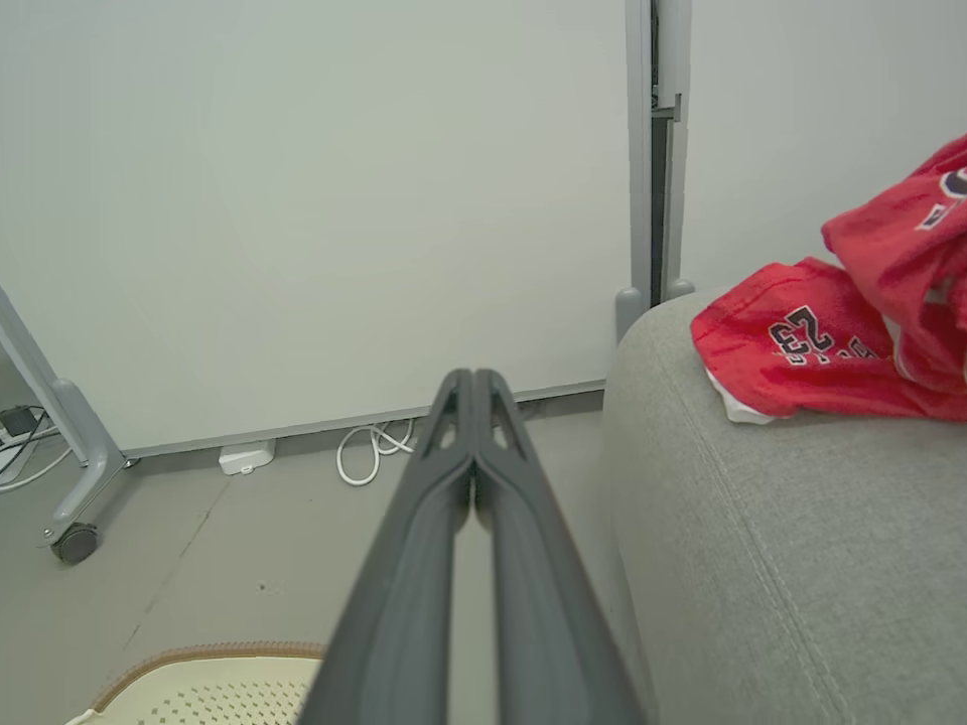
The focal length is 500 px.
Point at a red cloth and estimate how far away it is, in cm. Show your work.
Pixel: (881, 338)
Edge pixels: (905, 416), (945, 146)
Apparent size = √((945 - 905)² + (416 - 146)²) = 273 px
Actual size ≈ 14.5 cm
Depth = focal length · actual size / apparent size = 500 · 14.5 / 273 = 26.6 cm
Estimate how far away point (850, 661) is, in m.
0.19
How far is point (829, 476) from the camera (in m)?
0.26
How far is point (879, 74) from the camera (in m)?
0.60
